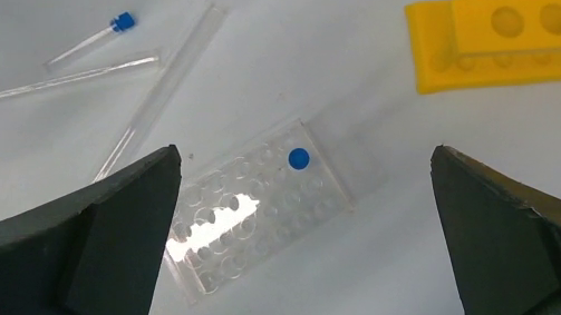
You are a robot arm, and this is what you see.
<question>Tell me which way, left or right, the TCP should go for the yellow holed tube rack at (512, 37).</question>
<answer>Right</answer>
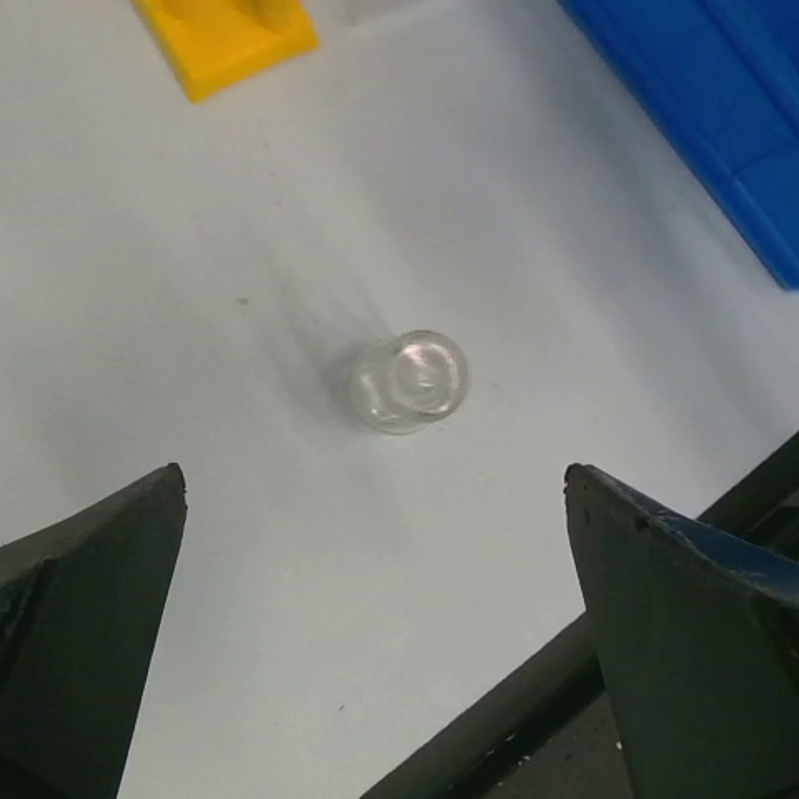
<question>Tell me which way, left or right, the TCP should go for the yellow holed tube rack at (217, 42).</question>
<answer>Left</answer>
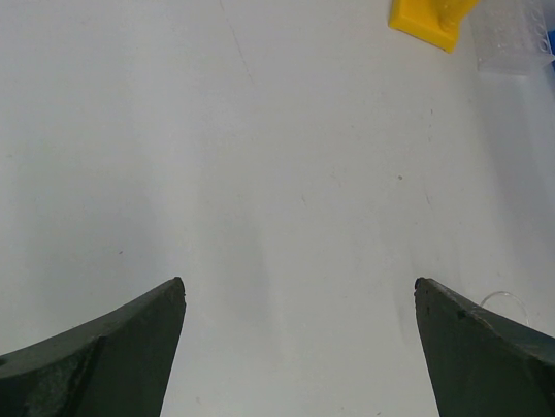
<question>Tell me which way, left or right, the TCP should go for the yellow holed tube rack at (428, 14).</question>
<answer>Right</answer>
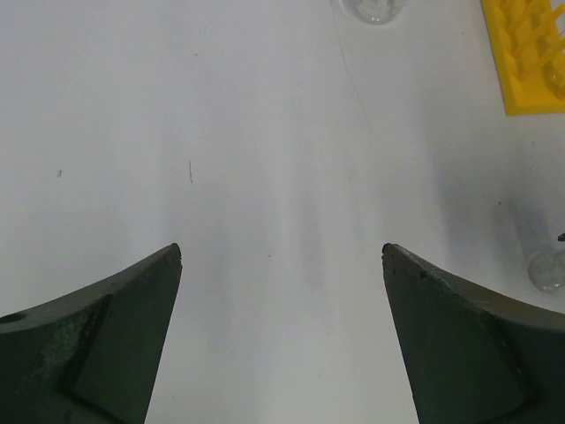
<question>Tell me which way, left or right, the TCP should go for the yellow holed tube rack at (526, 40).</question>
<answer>Right</answer>
